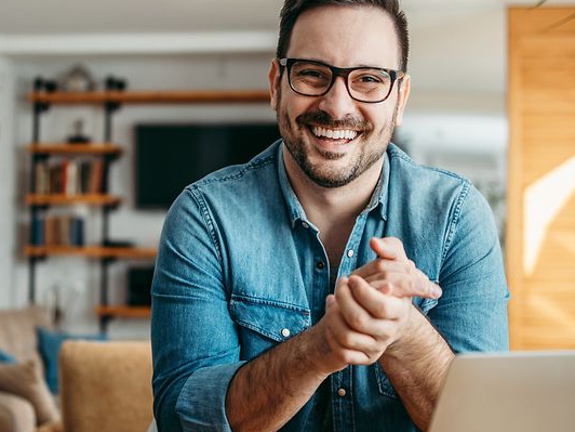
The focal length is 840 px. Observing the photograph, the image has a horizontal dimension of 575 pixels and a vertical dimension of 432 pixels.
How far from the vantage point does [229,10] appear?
16.7 ft

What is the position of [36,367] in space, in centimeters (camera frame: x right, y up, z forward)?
(-103, -62, 343)

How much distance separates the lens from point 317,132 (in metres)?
1.37

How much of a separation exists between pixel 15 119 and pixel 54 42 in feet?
2.60

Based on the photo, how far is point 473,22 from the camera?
5224 millimetres

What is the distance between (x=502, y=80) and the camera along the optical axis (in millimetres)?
5302

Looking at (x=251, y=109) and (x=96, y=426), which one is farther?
(x=251, y=109)

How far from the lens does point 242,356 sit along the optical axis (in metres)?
1.35

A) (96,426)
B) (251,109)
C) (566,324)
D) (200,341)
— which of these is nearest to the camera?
(200,341)

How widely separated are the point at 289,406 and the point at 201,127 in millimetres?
4997

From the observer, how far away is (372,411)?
4.30ft

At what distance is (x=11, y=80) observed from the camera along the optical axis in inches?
239

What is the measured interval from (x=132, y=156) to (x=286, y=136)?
4.89 metres

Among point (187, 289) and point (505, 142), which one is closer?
point (187, 289)

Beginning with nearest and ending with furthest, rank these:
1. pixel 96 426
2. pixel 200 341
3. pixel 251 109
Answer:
pixel 200 341 < pixel 96 426 < pixel 251 109

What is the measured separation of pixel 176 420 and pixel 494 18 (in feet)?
14.7

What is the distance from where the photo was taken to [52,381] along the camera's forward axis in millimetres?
4524

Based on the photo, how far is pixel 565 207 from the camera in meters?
4.92

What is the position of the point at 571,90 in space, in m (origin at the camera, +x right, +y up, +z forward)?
(1.65, 0.73, 4.95)

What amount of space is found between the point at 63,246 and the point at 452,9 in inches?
122

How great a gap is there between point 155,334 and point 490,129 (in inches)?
171

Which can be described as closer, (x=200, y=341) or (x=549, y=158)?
(x=200, y=341)

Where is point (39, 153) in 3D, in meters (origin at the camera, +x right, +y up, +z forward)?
(-1.82, 0.46, 6.11)
